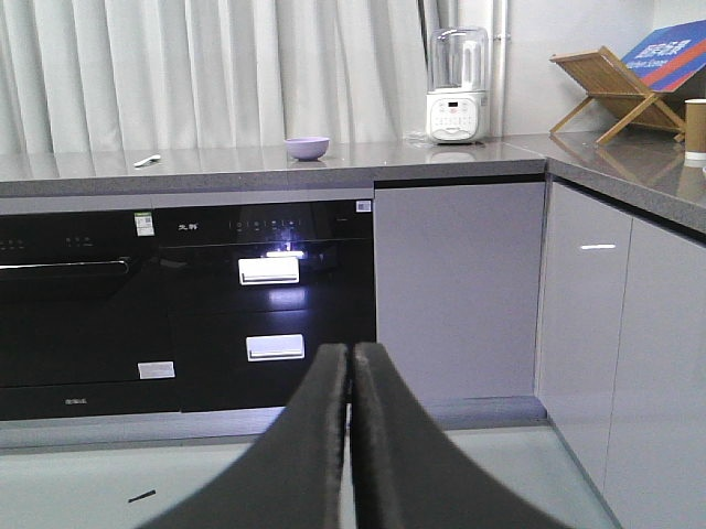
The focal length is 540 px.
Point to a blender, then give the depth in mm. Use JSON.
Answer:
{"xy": [456, 87], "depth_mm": 1788}

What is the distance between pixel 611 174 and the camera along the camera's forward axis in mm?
1122

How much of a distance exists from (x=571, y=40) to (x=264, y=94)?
3.597 feet

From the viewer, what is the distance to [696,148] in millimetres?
1264

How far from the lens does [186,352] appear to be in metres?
1.56

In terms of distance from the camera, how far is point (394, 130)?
2009 millimetres

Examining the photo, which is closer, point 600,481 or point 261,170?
point 600,481

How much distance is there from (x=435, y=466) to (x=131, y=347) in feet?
5.34

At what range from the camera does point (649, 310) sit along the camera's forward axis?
1002 mm

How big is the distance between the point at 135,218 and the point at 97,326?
334 millimetres

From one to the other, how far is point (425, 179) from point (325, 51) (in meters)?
0.76

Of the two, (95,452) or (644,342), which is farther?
(95,452)

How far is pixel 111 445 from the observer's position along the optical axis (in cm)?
164.8

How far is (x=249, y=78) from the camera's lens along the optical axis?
1.95 m

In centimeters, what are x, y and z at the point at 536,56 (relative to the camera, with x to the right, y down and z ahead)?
(65.2, -67.5, 194.3)

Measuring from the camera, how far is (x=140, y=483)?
1497mm

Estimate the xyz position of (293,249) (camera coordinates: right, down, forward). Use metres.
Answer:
(-0.158, 0.006, 1.487)

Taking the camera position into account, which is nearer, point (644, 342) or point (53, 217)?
point (644, 342)
